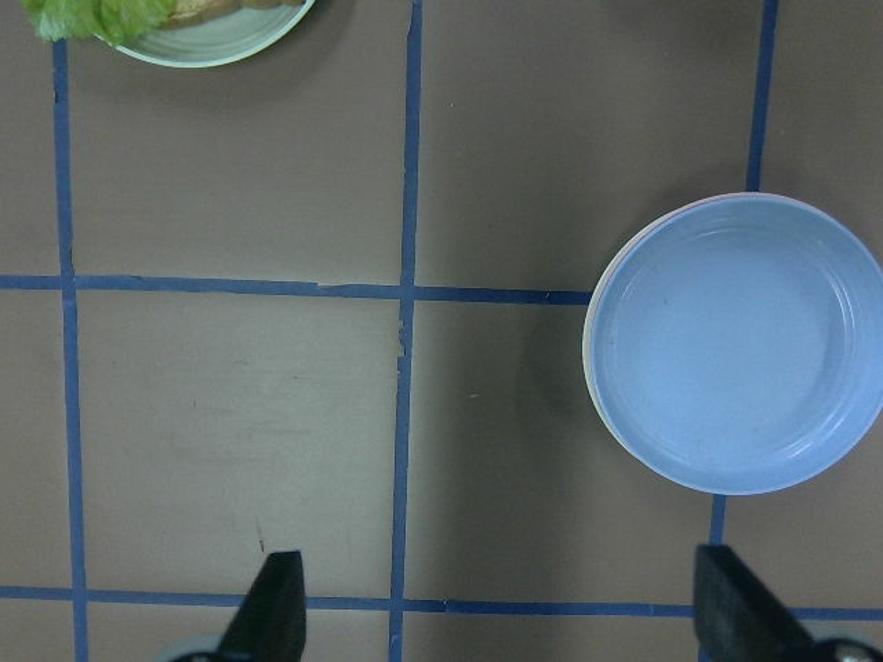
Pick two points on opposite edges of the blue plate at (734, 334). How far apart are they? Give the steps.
True span: about 20.7 cm
Opposite edges: (733, 195), (733, 494)
Span in pixels = 494 - 195 = 299 px
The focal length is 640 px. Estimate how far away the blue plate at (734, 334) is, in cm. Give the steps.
Depth = focal length * true span / span in pixels = 640 * 20.7 / 299 = 44.3 cm
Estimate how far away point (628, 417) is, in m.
0.46
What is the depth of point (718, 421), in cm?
46.5
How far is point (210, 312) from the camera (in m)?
0.46
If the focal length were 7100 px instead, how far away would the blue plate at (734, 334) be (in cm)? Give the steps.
Depth = focal length * true span / span in pixels = 7100 * 20.7 / 299 = 491.5 cm
